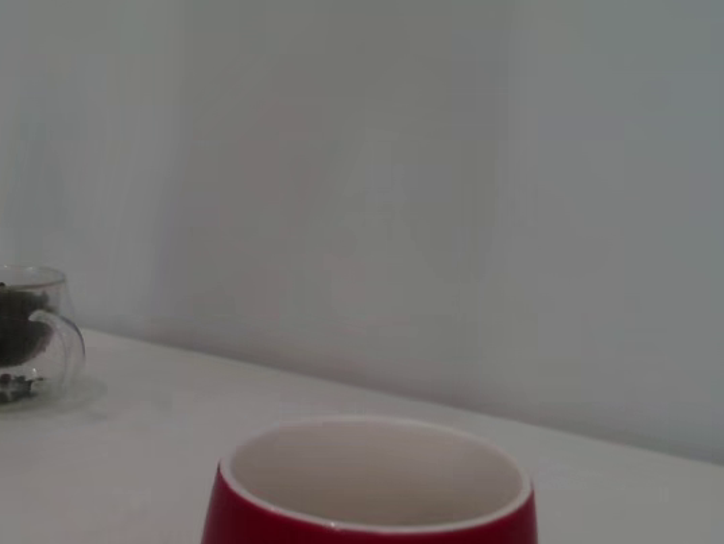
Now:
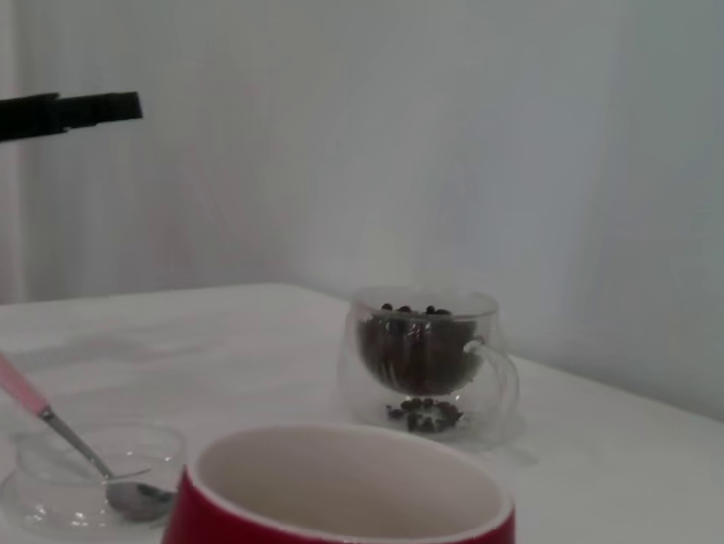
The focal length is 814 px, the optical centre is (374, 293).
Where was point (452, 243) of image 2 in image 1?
[39, 230]
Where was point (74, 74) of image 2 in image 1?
out of view
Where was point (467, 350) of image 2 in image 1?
[32, 319]
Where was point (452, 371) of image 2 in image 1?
[20, 342]
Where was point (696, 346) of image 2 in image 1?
[260, 309]
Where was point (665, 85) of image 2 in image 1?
[219, 83]
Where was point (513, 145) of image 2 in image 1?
[91, 133]
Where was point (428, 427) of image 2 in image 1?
[1, 399]
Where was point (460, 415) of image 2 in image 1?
[30, 383]
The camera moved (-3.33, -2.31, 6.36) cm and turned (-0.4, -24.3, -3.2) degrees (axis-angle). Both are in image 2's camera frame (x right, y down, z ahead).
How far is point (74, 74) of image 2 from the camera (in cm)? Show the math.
Same point in image 1: out of view, so can't triangulate
Depth by eye ≈ 117.2 cm
